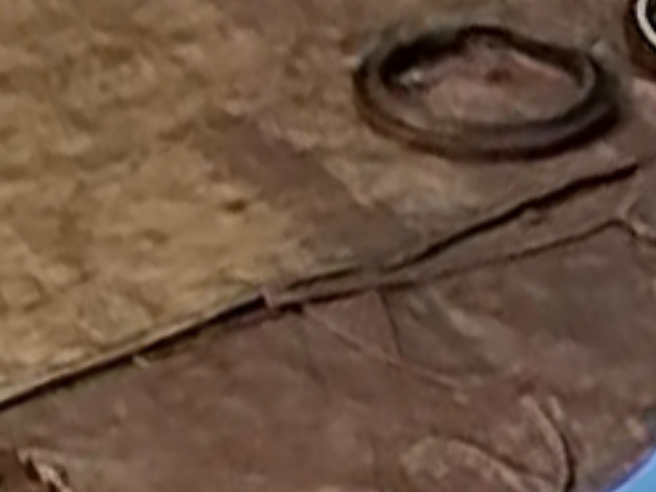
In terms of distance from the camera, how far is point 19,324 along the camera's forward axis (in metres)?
1.128

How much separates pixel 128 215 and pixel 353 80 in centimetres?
34.9

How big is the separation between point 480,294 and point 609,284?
10.5 centimetres

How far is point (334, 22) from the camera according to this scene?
161.3 cm

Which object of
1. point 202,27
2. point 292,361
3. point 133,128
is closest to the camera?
point 292,361

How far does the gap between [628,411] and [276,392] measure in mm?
240

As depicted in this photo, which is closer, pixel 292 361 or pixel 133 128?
pixel 292 361

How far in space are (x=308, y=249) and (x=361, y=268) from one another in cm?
4.0

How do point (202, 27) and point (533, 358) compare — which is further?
point (202, 27)

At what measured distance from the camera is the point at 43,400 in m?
1.085

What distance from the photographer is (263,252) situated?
4.055 ft

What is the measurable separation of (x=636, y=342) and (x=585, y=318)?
0.041 meters

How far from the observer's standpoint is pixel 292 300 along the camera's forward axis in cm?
120.5

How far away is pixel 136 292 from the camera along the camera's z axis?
1167 mm

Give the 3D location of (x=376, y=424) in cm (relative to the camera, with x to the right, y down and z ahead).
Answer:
(3.2, 11.5, 113.2)

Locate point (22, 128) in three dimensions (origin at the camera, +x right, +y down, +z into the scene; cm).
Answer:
(-21.6, -8.3, 126.2)

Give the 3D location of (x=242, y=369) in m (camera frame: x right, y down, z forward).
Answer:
(-0.055, 0.079, 1.133)

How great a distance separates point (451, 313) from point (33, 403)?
309 mm

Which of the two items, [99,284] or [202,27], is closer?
[99,284]

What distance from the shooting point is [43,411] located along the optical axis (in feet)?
3.542

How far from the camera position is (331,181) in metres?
1.325

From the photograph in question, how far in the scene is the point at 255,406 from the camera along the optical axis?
1.111 metres

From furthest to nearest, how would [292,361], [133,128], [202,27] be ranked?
[202,27]
[133,128]
[292,361]
